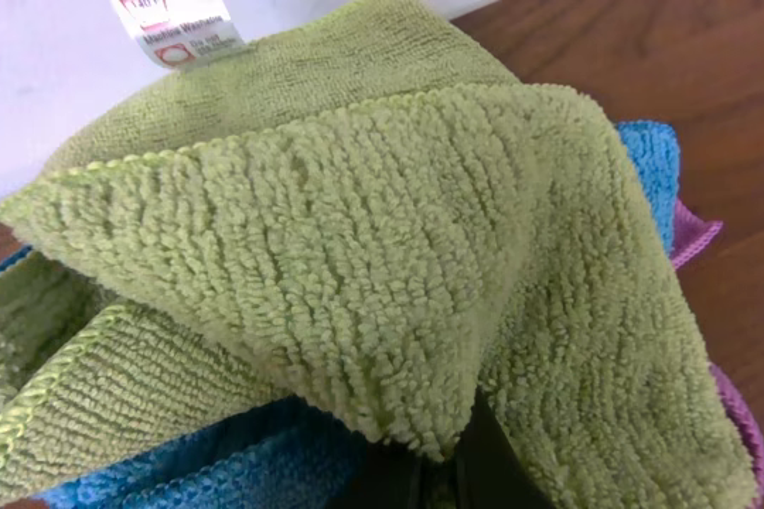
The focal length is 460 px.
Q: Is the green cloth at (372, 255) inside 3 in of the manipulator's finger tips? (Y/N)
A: Y
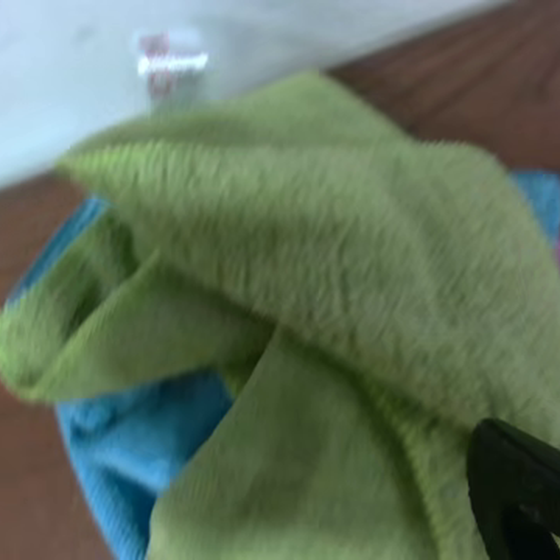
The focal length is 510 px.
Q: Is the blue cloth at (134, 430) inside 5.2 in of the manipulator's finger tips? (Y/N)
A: Y
